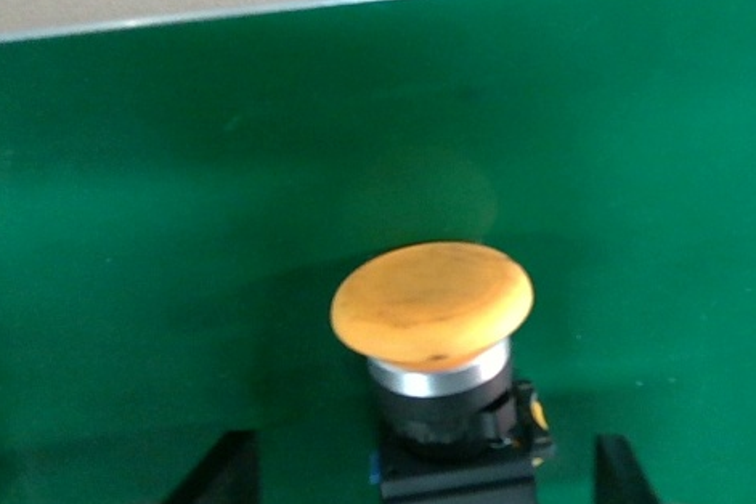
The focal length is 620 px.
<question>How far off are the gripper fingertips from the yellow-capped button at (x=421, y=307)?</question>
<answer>5.9 centimeters away.</answer>
